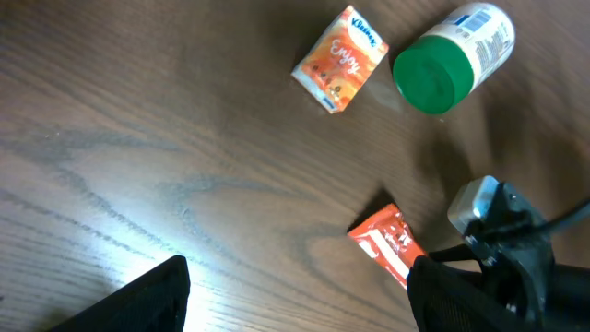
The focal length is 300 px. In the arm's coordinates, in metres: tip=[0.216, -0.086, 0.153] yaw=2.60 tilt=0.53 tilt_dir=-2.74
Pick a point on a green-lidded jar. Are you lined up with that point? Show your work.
Green-lidded jar: at (459, 52)
Going straight down, the gripper lands at: (231, 200)
Error right in the image ≈ 0.169 m
Error up in the image ≈ 0.122 m
Image right, in the arm's axes = (cos(yaw), sin(yaw)) = (cos(2.60), sin(2.60)) = (-0.857, 0.516)
Image up, in the arm's axes = (-sin(yaw), cos(yaw)) = (-0.516, -0.857)
Move = error right × image right + error up × image up = 0.169 × (-0.857, 0.516) + 0.122 × (-0.516, -0.857) = (-0.208, -0.017) m
New position = tip + move = (0.216, -0.086) + (-0.208, -0.017) = (0.008, -0.103) m
Length of the move = √((-0.208)² + (-0.017)²) = 0.209 m
Lined up (within 0.02 m)? 0.209 ≥ 0.02, so no
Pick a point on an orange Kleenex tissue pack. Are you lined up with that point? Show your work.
Orange Kleenex tissue pack: at (335, 69)
Going straight down, the gripper lands at: (231, 200)
Error right in the image ≈ 0.078 m
Error up in the image ≈ 0.107 m
Image right, in the arm's axes = (cos(yaw), sin(yaw)) = (cos(2.60), sin(2.60)) = (-0.857, 0.516)
Image up, in the arm's axes = (-sin(yaw), cos(yaw)) = (-0.516, -0.857)
Move = error right × image right + error up × image up = 0.078 × (-0.857, 0.516) + 0.107 × (-0.516, -0.857) = (-0.122, -0.051) m
New position = tip + move = (0.216, -0.086) + (-0.122, -0.051) = (0.094, -0.137) m
Length of the move = √((-0.122)² + (-0.051)²) = 0.132 m
Lined up (within 0.02 m)? 0.132 ≥ 0.02, so no
